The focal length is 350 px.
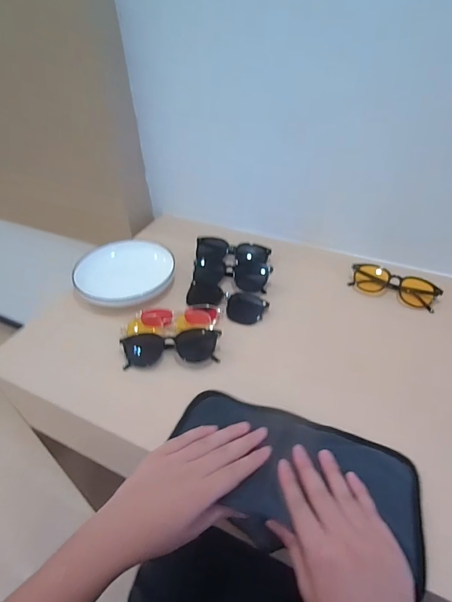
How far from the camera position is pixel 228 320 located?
559mm

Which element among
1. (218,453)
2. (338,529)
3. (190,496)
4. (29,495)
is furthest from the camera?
(29,495)

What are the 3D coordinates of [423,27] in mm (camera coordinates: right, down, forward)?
(411, -571, 738)

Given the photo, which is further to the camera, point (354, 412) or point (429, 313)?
point (429, 313)

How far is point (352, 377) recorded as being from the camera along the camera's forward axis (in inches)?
19.84

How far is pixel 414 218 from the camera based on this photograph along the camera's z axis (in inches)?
34.10

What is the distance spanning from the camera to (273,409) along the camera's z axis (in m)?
0.443

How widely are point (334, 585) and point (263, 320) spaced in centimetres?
33.8

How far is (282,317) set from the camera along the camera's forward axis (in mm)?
564

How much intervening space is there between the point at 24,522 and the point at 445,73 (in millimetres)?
1741

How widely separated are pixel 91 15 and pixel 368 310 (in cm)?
118.2

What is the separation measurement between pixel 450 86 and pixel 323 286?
569mm

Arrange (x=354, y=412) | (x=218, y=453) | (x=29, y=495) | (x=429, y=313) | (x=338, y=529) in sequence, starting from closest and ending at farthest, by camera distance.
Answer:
(x=338, y=529) → (x=218, y=453) → (x=354, y=412) → (x=429, y=313) → (x=29, y=495)

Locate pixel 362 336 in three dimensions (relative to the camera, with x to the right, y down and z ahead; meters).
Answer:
(0.213, 0.056, 0.551)

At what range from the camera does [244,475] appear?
381mm

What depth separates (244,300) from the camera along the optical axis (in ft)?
1.894

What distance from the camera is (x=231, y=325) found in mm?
552

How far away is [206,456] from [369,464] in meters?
0.178

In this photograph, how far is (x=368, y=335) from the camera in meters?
0.556

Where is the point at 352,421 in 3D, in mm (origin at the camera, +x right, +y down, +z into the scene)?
(165, 157, 460)

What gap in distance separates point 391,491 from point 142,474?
25.9cm

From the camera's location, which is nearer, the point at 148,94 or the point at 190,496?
the point at 190,496

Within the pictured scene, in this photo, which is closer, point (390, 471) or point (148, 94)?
point (390, 471)
